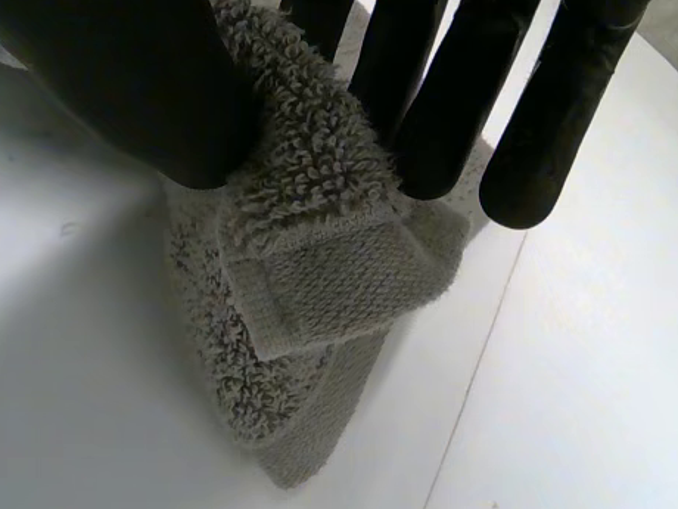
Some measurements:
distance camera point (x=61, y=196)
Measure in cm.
Roughly 17.1 centimeters.
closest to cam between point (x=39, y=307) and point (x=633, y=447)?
Point (x=39, y=307).
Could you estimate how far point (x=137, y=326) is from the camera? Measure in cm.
Roughly 16.5 centimeters.
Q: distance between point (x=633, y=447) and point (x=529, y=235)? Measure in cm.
Roughly 10.1 centimeters.
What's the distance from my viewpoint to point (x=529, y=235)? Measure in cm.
Roughly 28.2 centimeters.
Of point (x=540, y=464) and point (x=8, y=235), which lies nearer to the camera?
Point (x=8, y=235).
